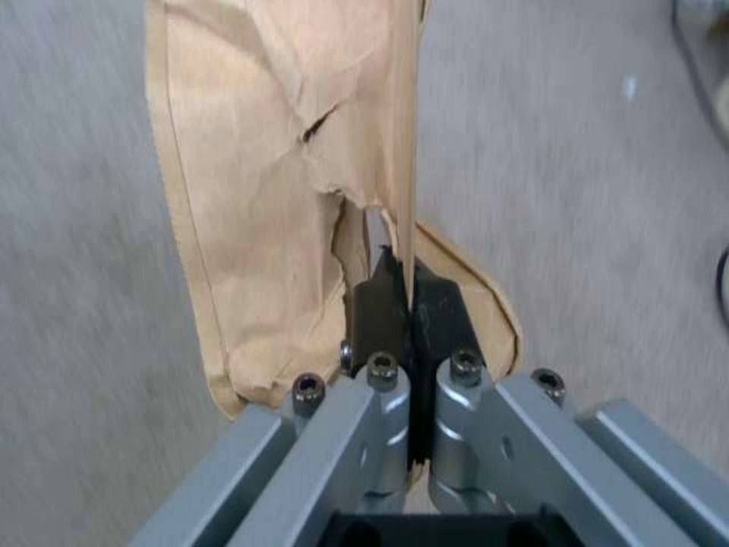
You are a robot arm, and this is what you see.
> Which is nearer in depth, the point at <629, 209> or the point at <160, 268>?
point at <160, 268>
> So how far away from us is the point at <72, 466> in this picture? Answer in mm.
261
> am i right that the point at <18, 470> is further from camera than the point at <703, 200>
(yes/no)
No
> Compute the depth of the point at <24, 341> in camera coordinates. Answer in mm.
285
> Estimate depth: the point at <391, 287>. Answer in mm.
129
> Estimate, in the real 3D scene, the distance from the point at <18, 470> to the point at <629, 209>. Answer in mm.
689
